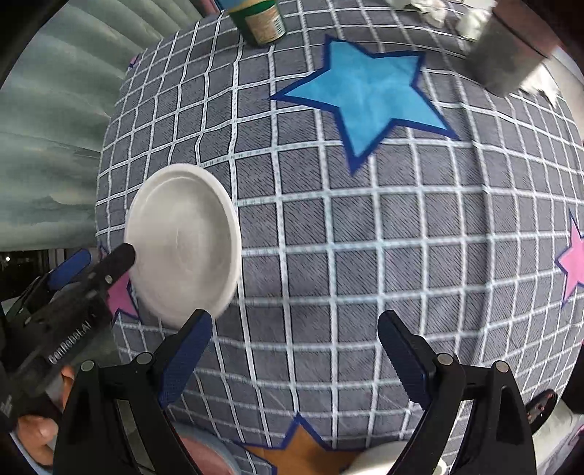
- What's the depth of the point at (356, 104) in this frame? I need it in millimetres.
= 156
- Does the point at (169, 359) lie farther from the camera than the point at (462, 266)? True or false?
= false
- Find the distance between the point at (335, 165) and the camera. I need it in millimetres.
= 162
- Out of the point at (366, 351) and the point at (186, 152), which is closer in?
= point at (366, 351)
- How far back from the lens is the point at (268, 279)? I need it in millimetres.
= 180
- Checking: how far is the point at (335, 165) from the point at (169, 359)? I need it in millimetres.
= 162
- Report the point-to-point distance between the point at (268, 279) and the point at (366, 351). I need it in millimetres.
= 102
